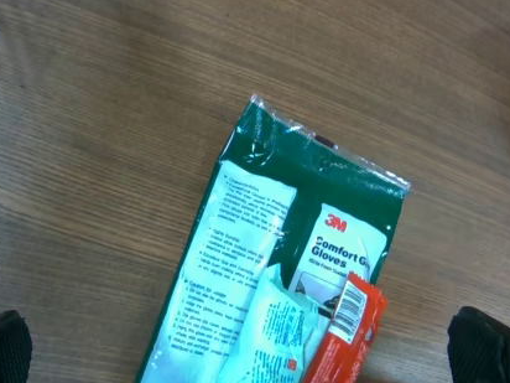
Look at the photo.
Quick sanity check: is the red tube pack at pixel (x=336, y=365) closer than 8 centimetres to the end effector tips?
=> No
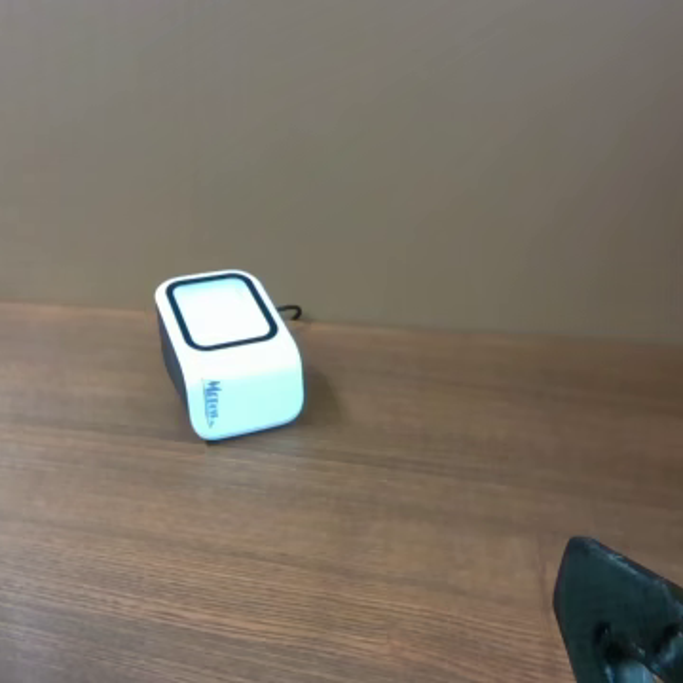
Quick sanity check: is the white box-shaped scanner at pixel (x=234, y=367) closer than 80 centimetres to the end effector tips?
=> Yes
